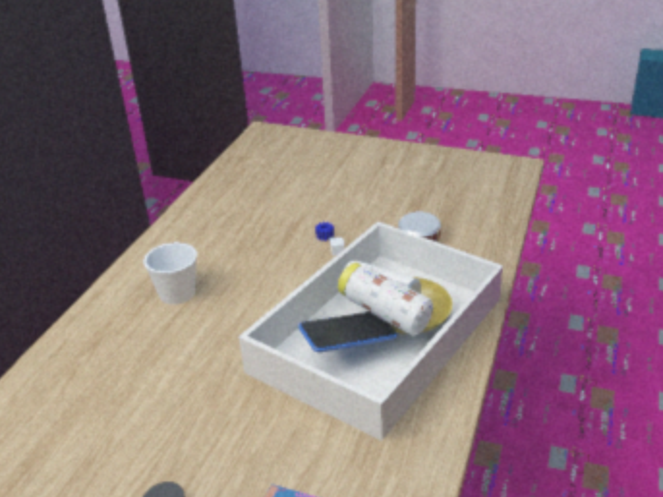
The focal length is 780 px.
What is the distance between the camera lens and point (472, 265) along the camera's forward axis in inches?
53.79

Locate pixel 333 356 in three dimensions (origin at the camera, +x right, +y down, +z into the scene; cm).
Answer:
(0.6, 17.5, 128.0)

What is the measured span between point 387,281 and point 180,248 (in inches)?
16.04

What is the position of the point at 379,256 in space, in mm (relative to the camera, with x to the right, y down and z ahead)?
(95, 15, 1500)

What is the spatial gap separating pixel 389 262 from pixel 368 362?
0.901ft

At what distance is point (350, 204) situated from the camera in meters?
1.665

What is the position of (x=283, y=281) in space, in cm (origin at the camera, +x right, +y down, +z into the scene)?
(-8.4, 6.0, 145.7)

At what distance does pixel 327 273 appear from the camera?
136.3 centimetres

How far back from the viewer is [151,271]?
137.3 centimetres

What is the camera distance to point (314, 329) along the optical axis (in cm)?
123.1

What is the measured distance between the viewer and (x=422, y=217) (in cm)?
154.4

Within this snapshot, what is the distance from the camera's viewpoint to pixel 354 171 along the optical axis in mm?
1779

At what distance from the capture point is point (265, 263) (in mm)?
1504

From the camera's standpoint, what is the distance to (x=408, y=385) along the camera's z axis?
1153mm
